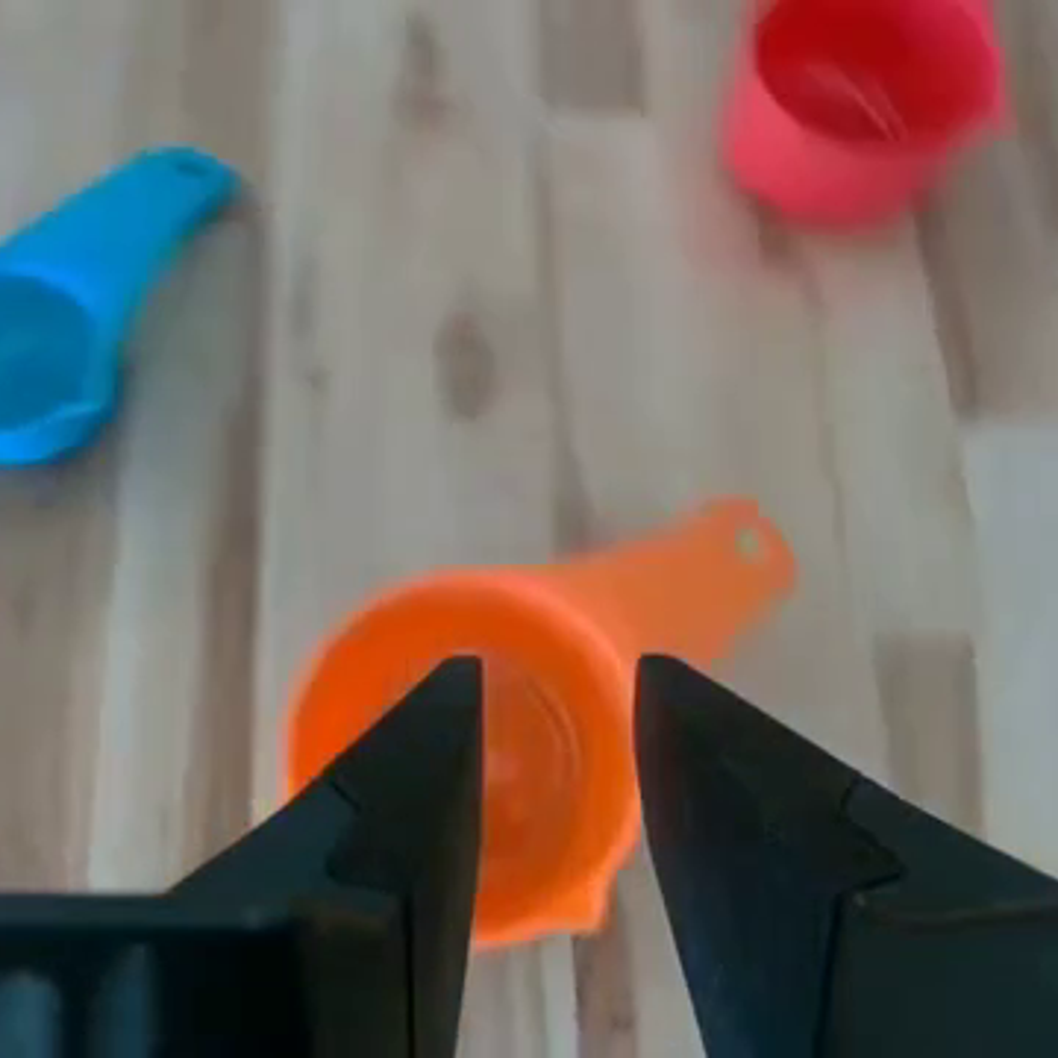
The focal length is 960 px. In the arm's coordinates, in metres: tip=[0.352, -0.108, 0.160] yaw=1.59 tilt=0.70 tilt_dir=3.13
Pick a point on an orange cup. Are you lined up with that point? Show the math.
Orange cup: at (542, 759)
Going straight down, the gripper lands at: (516, 797)
Offset right in the image ≈ 0.006 m
Offset up in the image ≈ 0.009 m
Image right, in the arm's axes = (cos(yaw), sin(yaw)) = (cos(1.59), sin(1.59)) = (-0.019, 1.000)
Image up, in the arm's axes = (-sin(yaw), cos(yaw)) = (-1.000, -0.019)
Move = offset right × image right + offset up × image up = 0.006 × (-0.019, 1.000) + 0.009 × (-1.000, -0.019) = (-0.009, 0.006) m
Goal = tip + move = (0.352, -0.108) + (-0.009, 0.006) = (0.343, -0.102) m
Distance to move = √((-0.009)² + 0.006²) = 0.011 m
Lined up (within 0.02 m)? 0.011 < 0.02, so yes
